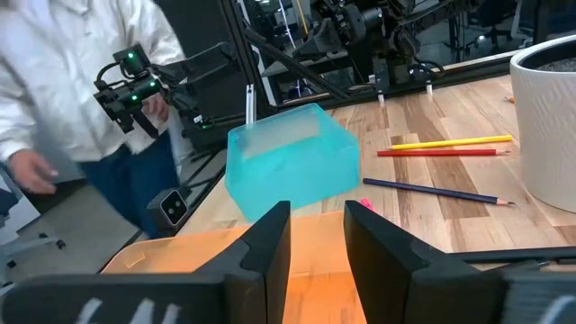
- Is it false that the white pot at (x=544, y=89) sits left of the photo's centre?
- Yes
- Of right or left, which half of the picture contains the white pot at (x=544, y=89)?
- Right
